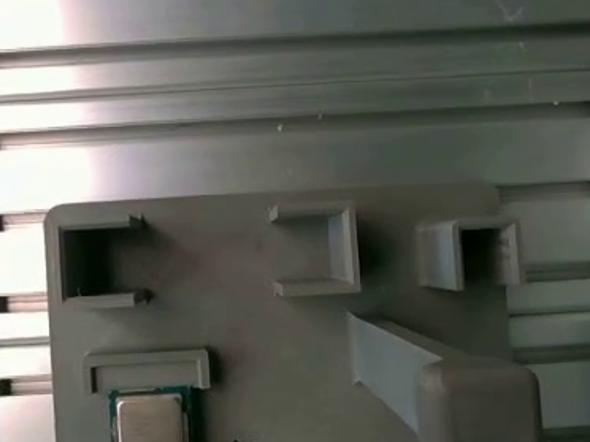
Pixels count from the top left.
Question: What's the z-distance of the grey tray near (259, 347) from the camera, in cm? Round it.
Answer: 30 cm

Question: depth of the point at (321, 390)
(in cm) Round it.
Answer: 30 cm

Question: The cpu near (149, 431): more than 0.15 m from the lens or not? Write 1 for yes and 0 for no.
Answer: 1

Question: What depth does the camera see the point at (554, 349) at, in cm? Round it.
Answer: 32 cm

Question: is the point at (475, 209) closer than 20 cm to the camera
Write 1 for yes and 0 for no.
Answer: 0

